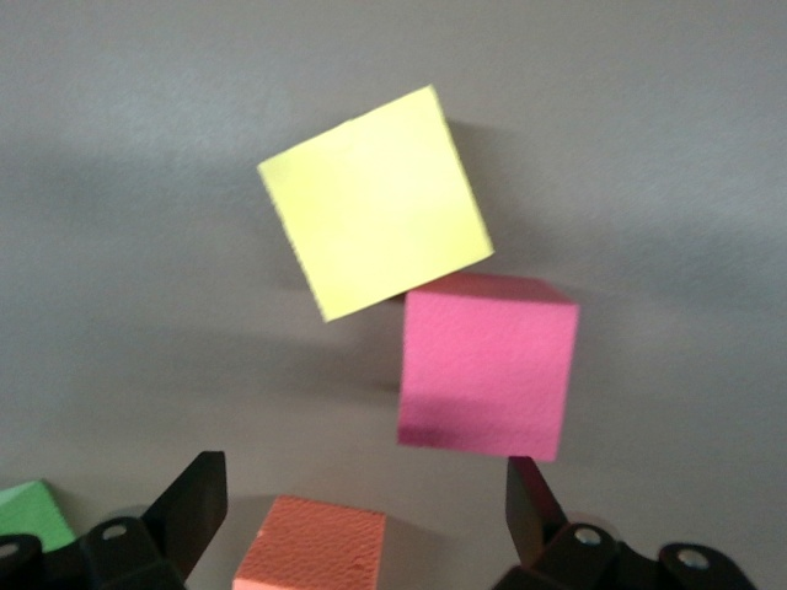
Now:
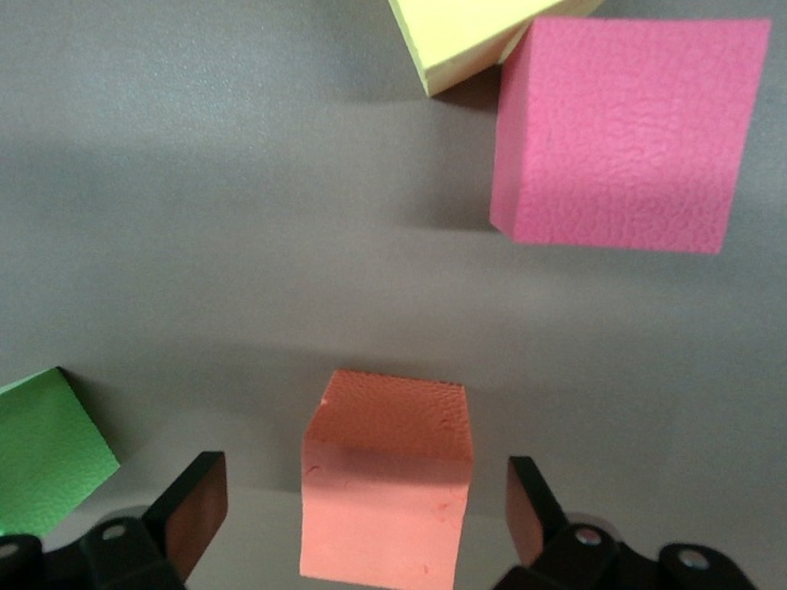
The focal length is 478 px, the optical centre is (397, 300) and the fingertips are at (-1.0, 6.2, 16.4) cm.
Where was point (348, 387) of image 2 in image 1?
[284, 518]
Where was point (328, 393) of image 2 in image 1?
[266, 525]
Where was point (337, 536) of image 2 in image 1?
out of view
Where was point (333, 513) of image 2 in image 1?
out of view
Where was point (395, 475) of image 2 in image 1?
out of view
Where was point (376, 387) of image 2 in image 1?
[309, 517]
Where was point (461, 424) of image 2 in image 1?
[371, 561]
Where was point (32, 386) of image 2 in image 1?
[22, 496]
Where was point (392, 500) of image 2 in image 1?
out of view
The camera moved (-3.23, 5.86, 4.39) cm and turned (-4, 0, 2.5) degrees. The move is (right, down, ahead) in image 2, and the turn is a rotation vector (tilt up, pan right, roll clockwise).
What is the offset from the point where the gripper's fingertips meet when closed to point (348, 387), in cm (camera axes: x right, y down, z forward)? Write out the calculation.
Match in image 1: (284, 518)
Lens distortion: small
Corrected for the turn = (284, 518) rotated by (4, 0, -2.5) degrees = (296, 483)
Shift in y = 483 - 387 = 96 px
Pixels from centre = 483 - 300 = 183 px
Depth = (focal length · move down - pixels from centre · move ahead) / shift = (478 · 5.86 - 183 · 4.39) / 96 = (2801.08 - 803.37) / 96 = 1997.71 / 96 = 20.8 cm
Right of the camera = (x - centre x) · depth / focal length = (348 - 397) · 20.8 / 478 = -2.1 cm
Down from the camera = (y - centre y) · depth / focal length = (387 - 300) · 20.8 / 478 = 3.8 cm
Offset = (right, down, depth) - fingertips = (-2.1, 3.8, 20.8) - (-1.0, 6.2, 16.4) = (-1.1, -2.4, 4.4) cm
Between the fingers? no
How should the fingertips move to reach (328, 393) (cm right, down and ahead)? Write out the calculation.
Match in image 1: (266, 525)
Lens distortion: small
Corrected for the turn = (266, 525) rotated by (4, 0, -2.5) degrees = (279, 491)
Shift in y = 491 - 393 = 98 px
Pixels from centre = 491 - 300 = 191 px
Depth = (focal length · move down - pixels from centre · move ahead) / shift = (478 · 5.86 - 191 · 4.39) / 98 = (2801.08 - 838.49) / 98 = 1962.59 / 98 = 20.0 cm
Right of the camera = (x - centre x) · depth / focal length = (328 - 397) · 20.0 / 478 = -2.9 cm
Down from the camera = (y - centre y) · depth / focal length = (393 - 300) · 20.0 / 478 = 3.9 cm
Offset = (right, down, depth) - fingertips = (-2.9, 3.9, 20.0) - (-1.0, 6.2, 16.4) = (-1.9, -2.3, 3.6) cm
Between the fingers? no
